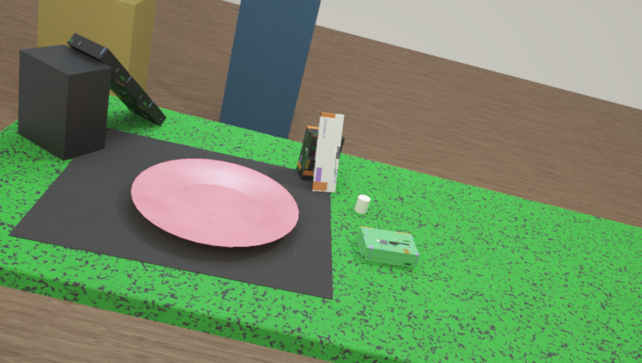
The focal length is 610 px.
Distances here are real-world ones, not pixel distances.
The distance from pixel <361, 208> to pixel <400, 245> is 121 millimeters.
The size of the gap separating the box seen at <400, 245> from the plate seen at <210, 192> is 93 millimeters.
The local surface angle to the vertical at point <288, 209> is 71 degrees.
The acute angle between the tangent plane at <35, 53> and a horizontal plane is 2 degrees.
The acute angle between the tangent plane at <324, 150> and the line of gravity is 22 degrees.
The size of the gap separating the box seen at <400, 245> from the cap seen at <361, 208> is 78 millimeters.
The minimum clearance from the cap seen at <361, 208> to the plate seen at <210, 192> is 114 millimeters.
